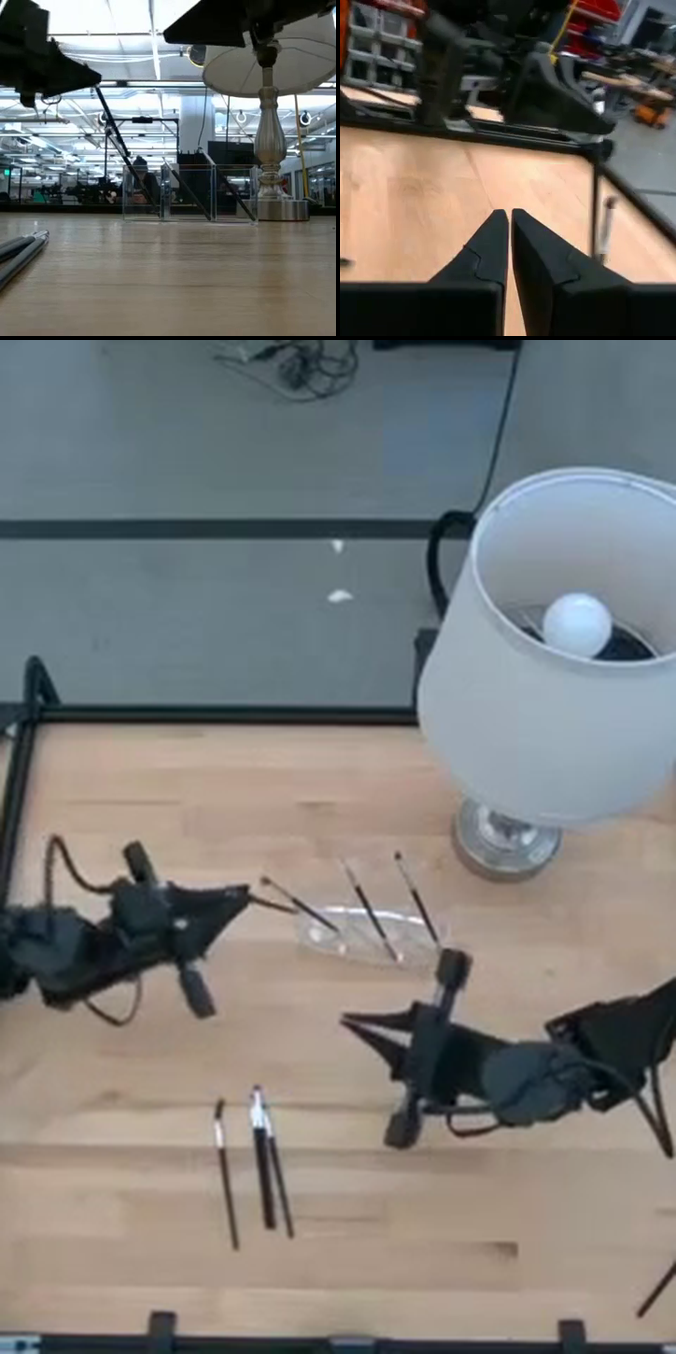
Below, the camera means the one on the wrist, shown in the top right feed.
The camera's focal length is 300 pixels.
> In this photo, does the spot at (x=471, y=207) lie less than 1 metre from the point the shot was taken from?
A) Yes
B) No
A) Yes
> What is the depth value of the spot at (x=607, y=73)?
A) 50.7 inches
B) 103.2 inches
B) 103.2 inches
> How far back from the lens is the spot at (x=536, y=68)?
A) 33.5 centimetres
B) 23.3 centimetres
B) 23.3 centimetres
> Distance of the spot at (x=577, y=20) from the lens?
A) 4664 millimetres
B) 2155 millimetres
A) 4664 millimetres
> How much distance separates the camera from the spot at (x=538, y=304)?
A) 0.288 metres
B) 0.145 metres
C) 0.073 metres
C) 0.073 metres
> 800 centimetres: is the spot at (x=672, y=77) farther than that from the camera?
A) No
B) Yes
A) No
